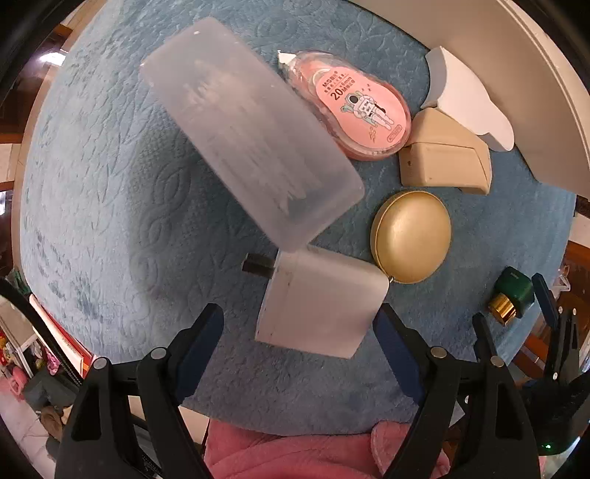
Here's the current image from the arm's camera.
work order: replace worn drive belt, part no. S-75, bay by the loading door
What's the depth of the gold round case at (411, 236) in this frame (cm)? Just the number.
11.2
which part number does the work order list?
S-75
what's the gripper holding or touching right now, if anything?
looks like a small whitish box
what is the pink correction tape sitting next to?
it's next to the frosted plastic case, with a tan block on its other side.
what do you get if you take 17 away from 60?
60 minus 17 is 43.
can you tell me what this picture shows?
a wide-angle view of black gripper fingers over a blue-covered table with a frosted case, a pink correction tape, a gold round case and a few small boxy items on it.
